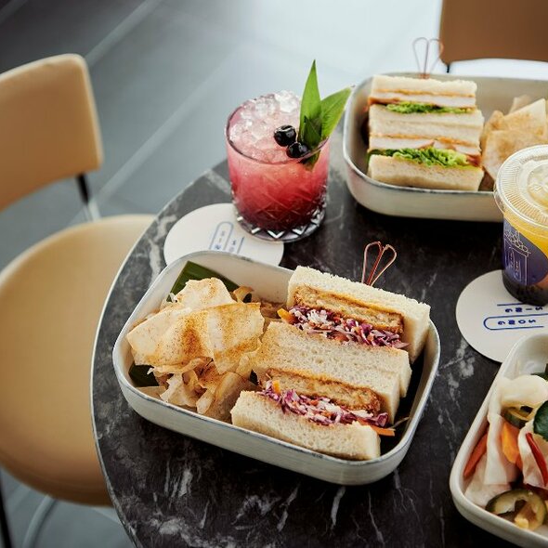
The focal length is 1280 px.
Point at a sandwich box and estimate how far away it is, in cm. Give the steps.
Location: (246, 437)
Edge pixels: (126, 323), (408, 446)
Span in pixels = √((408 - 126)² + (446 - 323)²) = 308 px
Actual span ≈ 22.0 cm
Depth = focal length · actual span / span in pixels = 1280 · 22.0 / 308 = 91.4 cm
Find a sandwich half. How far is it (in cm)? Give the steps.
Location: (313, 414)
Edge pixels: (237, 399), (391, 433)
Span in pixels = √((391 - 237)² + (433 - 399)²) = 158 px
Actual span ≈ 11.1 cm
Depth = focal length · actual span / span in pixels = 1280 · 11.1 / 158 = 89.9 cm
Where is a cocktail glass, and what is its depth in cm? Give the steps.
Location: (274, 181)
Edge pixels: (239, 107), (302, 237)
Span in pixels = √((302 - 239)² + (237 - 107)²) = 144 px
Actual span ≈ 11.8 cm
Depth = focal length · actual span / span in pixels = 1280 · 11.8 / 144 = 104.9 cm
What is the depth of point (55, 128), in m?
1.240
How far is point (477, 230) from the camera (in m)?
1.080
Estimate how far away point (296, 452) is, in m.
0.881
